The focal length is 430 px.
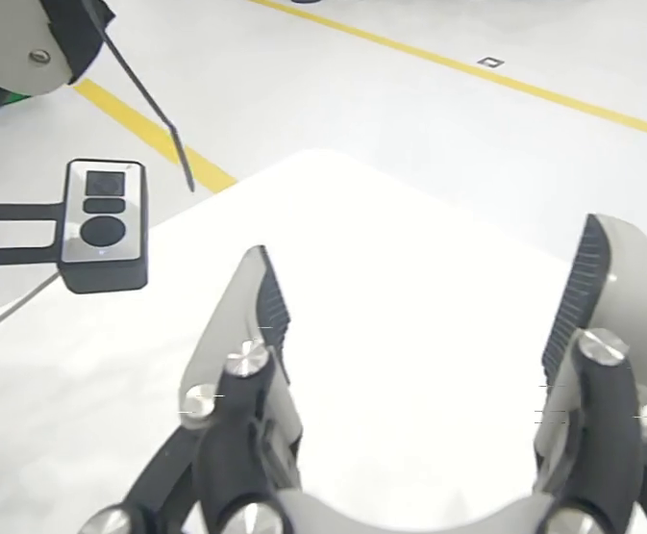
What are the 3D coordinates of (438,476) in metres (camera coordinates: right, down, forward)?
(0.080, 0.141, 0.288)

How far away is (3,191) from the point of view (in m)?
1.856

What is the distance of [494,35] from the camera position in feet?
8.182

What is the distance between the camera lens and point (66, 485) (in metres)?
0.336

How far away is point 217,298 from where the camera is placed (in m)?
0.433

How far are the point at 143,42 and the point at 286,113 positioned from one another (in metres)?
1.322

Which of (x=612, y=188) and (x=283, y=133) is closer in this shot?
(x=612, y=188)

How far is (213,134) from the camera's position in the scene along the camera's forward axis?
200.1 cm

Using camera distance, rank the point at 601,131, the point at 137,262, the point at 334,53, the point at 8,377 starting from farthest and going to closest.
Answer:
1. the point at 334,53
2. the point at 601,131
3. the point at 8,377
4. the point at 137,262

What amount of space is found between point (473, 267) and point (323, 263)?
5.95 inches

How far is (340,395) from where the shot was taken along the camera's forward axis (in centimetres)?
34.4

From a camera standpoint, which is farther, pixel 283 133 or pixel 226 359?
pixel 283 133

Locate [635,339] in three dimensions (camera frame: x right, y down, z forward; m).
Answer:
(0.060, 0.014, 0.072)

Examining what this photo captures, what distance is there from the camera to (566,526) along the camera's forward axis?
0.174ft

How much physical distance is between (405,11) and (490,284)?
10.532 feet

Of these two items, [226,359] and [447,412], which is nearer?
[226,359]

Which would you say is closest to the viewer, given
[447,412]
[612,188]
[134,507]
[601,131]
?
[134,507]

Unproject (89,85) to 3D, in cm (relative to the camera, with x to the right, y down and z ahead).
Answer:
(-115.2, -94.7, 246.4)

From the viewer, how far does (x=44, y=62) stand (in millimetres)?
160

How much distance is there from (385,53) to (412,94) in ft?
1.834

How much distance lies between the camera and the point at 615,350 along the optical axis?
0.229 ft

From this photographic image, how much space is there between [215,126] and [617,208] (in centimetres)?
172.4

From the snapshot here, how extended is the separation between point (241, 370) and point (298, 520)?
0.111ft
